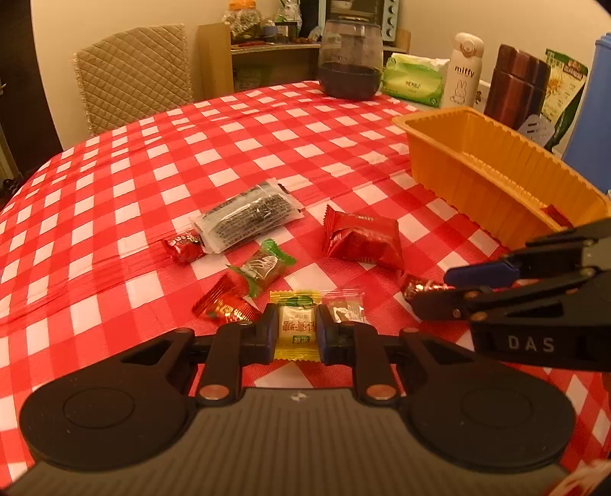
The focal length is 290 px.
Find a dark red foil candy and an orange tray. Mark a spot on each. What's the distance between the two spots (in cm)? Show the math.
Dark red foil candy: pixel (361, 238), depth: about 19.3 cm
Orange tray: pixel (510, 198), depth: about 18.3 cm
Gap across the image: about 13.3 cm
Depth gap = 19.3 - 18.3 = 1.0 cm
Distance = sqrt(gap across the image^2 + depth gap^2) = sqrt(13.3^2 + 1.0^2) = 13.3 cm
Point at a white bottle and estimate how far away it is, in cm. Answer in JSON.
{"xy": [461, 79], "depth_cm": 40.3}
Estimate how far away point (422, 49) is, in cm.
100.9
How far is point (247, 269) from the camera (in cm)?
18.4
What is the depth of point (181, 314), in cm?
17.2
